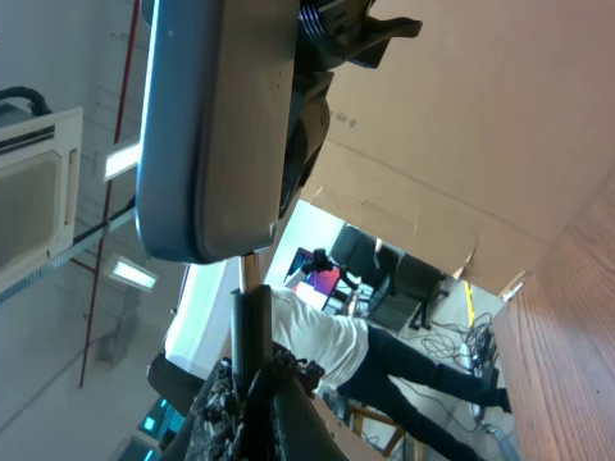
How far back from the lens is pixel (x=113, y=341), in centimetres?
Roughly 412.7 centimetres.
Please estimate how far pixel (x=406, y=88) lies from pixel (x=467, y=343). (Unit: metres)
Roughly 2.263 metres.
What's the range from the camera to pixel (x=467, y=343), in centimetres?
Roughly 264.8 centimetres.
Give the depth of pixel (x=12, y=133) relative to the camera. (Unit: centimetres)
Roughly 162.4 centimetres.
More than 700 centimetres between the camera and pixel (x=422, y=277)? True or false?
False.
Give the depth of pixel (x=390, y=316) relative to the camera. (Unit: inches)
Roughly 140.4 inches.
